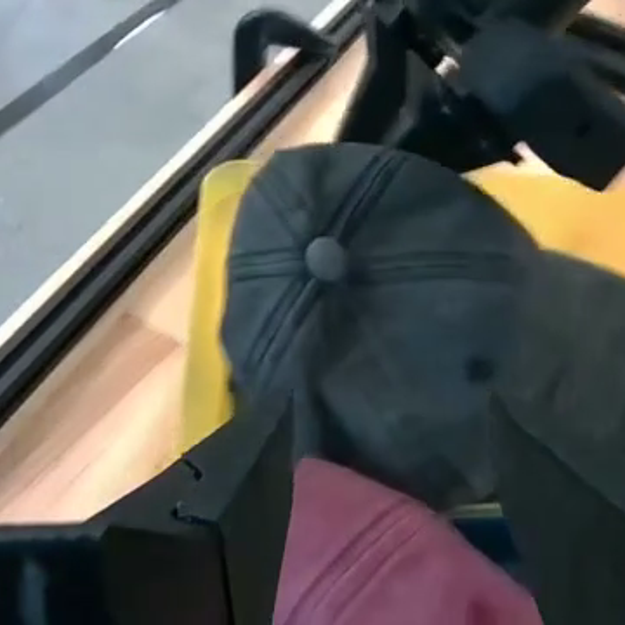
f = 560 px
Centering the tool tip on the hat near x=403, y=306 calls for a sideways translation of 1 cm right.
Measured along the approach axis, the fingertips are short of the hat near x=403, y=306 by 9 cm.
